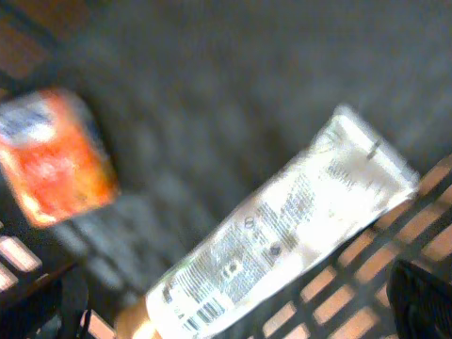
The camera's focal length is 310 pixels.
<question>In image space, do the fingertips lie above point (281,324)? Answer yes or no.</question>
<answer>yes</answer>
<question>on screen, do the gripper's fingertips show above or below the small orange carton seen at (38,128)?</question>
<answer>below</answer>
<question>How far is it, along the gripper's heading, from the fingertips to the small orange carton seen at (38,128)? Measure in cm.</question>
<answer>10.4</answer>
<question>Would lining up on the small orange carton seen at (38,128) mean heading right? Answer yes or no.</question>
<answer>no</answer>
